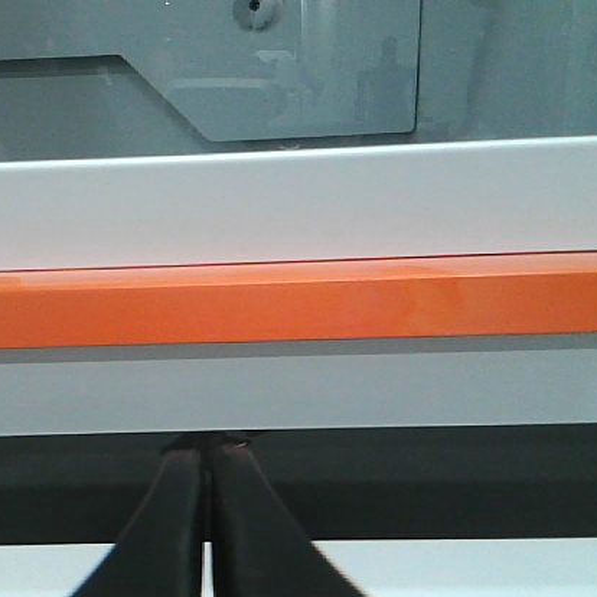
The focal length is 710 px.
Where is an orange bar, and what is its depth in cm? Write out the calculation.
Pixel: (202, 300)
Opposite edges: (200, 265), (202, 342)
Span in pixels = √((202 − 200)² + (342 − 265)²) = 77 px
True span ≈ 2.7 cm
Distance from the camera = focal length × true span ÷ span in pixels = 710 × 2.7 ÷ 77 = 24.9 cm
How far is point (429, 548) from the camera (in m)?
0.281
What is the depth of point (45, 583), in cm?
26.3
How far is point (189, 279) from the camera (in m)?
0.236
